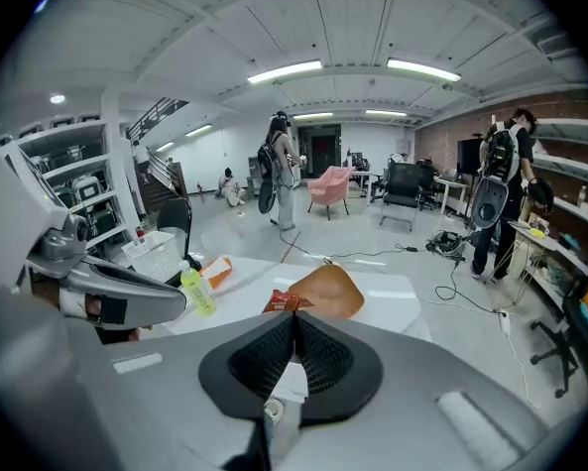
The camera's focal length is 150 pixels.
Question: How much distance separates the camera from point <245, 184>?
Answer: 4.58 m

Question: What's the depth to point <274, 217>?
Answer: 2.74 m

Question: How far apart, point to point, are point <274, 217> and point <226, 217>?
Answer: 1.09 m

